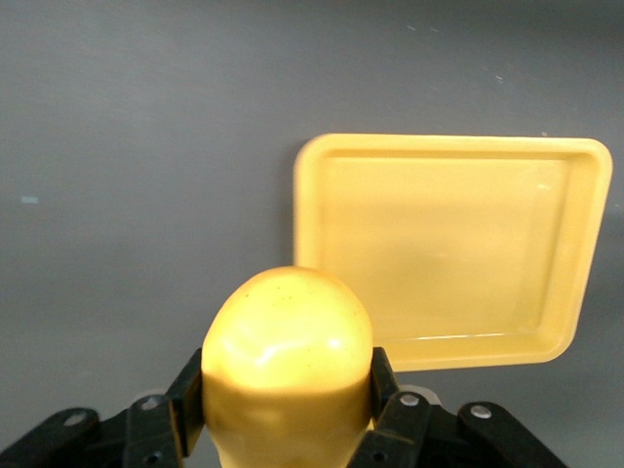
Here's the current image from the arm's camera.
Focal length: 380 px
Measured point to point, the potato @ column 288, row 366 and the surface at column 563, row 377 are 0.495 meters apart.
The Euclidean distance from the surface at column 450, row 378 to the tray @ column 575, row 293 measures 0.171 meters.
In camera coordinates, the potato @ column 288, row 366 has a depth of 0.117 meters.
